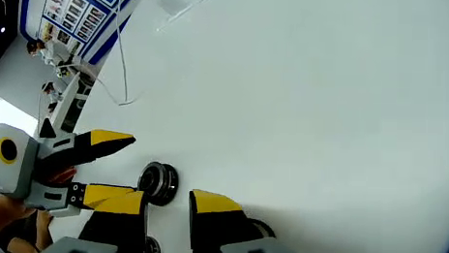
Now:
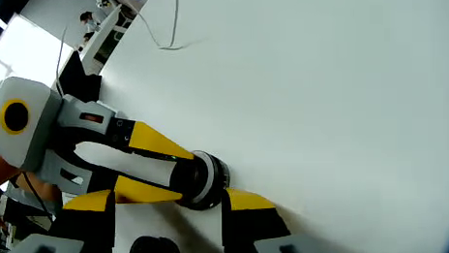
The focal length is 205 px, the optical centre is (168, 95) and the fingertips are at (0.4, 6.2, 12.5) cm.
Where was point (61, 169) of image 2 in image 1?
[45, 193]
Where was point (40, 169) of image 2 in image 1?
[28, 195]
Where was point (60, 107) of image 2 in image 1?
[37, 147]
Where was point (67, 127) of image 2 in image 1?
[45, 158]
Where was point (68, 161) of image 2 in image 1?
[49, 186]
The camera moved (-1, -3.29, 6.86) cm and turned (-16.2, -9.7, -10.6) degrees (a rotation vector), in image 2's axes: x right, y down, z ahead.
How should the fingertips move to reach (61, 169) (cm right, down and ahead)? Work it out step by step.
Match in image 1: (45, 193)
Lens distortion: too large to triangulate
Estimated depth ≈ 14.1 cm
Right of the camera ≈ -8.6 cm
Down from the camera ≈ 5.9 cm
Offset = (right, down, depth) - fingertips = (-8.6, 5.9, 14.1) - (0.4, 6.2, 12.5) = (-9.0, -0.3, 1.6) cm
Between the fingers? no
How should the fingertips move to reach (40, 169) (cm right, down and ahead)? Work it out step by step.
Match in image 1: (28, 195)
Lens distortion: too large to triangulate
Estimated depth ≈ 14.2 cm
Right of the camera ≈ -10.9 cm
Down from the camera ≈ 6.2 cm
Offset = (right, down, depth) - fingertips = (-10.9, 6.2, 14.2) - (0.4, 6.2, 12.5) = (-11.3, 0.0, 1.7) cm
Between the fingers? no
